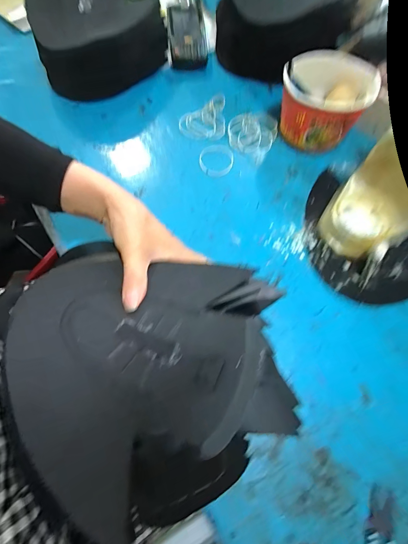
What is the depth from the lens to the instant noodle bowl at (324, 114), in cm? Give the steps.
Edges: (323, 49), (323, 152)
Physical size across the line of sight ≈ 15.3 cm
Size in pixels = 152 − 49 = 103 px
Focal length ≈ 280 px
Depth = focal length × physical size / size in pixels = 280 × 15.3 / 103 = 41.6 cm
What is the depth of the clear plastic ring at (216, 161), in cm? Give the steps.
Edges: (199, 160), (233, 160)
Physical size across the line of sight ≈ 5.3 cm
Size in pixels = 233 − 199 = 34 px
Depth = focal length × physical size / size in pixels = 280 × 5.3 / 34 = 43.6 cm
